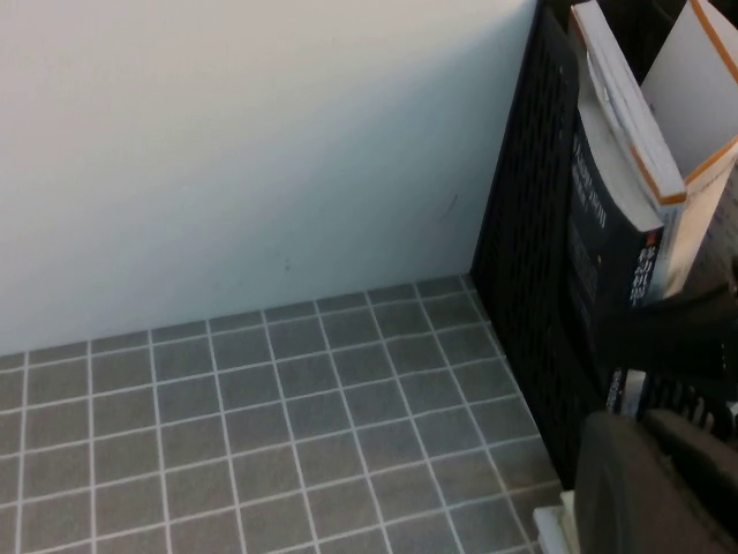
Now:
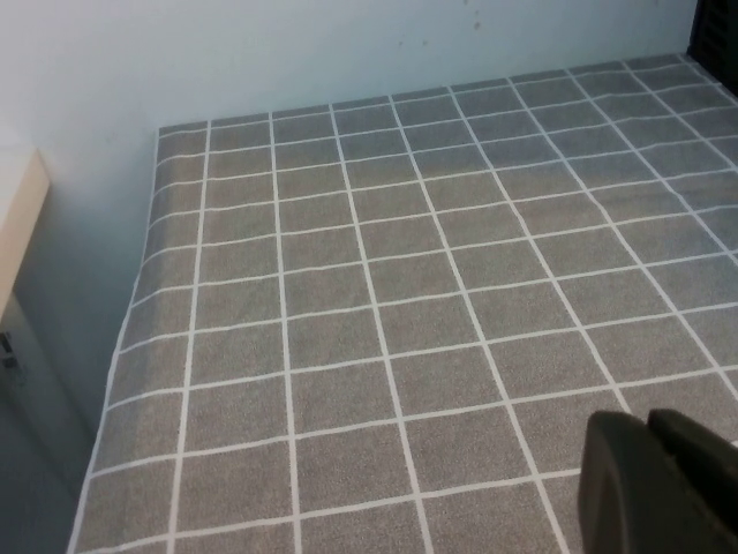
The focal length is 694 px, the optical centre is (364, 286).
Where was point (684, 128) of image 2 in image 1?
[453, 388]
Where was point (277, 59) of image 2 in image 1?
[94, 308]
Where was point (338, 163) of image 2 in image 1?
[154, 427]
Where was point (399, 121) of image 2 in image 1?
[215, 365]
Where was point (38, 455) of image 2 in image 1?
out of view
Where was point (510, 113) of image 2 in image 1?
[314, 357]
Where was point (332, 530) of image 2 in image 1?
out of view
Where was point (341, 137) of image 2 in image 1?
[159, 387]
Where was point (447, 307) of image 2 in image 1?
out of view
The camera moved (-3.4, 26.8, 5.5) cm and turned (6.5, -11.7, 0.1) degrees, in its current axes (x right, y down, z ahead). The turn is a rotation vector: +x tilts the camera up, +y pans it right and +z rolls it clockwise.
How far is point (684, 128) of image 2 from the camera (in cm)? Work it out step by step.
Match in image 1: (453, 388)
Lens distortion: small
With the camera's turn undone = (453, 388) rotated by (-6.5, 11.7, -0.1) degrees = (608, 477)
Parallax in y = 477 − 128 = 349 px
Pixels from centre = 477 − 286 = 191 px
Depth = (focal length × move down − pixels from centre × move ahead) / parallax = (694 × 26.8 − 191 × 5.5) / 349 = (18599.2 − 1050.5) / 349 = 17548.7 / 349 = 50.3 cm
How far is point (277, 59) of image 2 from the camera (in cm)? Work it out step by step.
Match in image 1: (94, 308)
Lens distortion: small
With the camera's turn undone = (94, 308) rotated by (-6.5, 11.7, -0.1) degrees = (246, 385)
Parallax in y = 385 − 59 = 326 px
Pixels from centre = 385 − 286 = 99 px
Depth = (focal length × move down − pixels from centre × move ahead) / parallax = (694 × 26.8 − 99 × 5.5) / 326 = (18599.2 − 544.5) / 326 = 18054.7 / 326 = 55.4 cm
